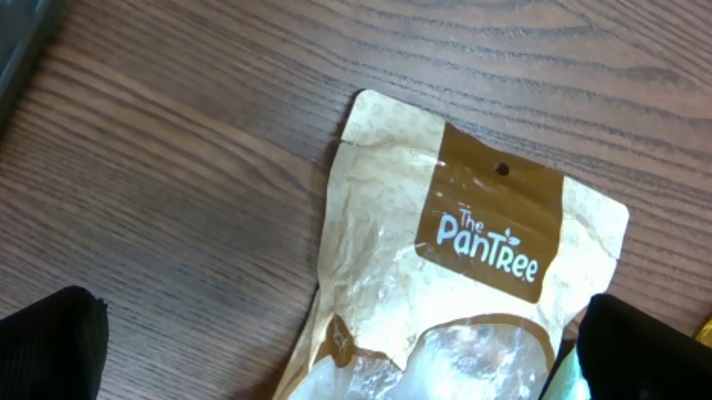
What distance is the tan Pantree pouch from the robot's fingertips? Use millimetres. Answer in JSON.
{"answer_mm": 134}

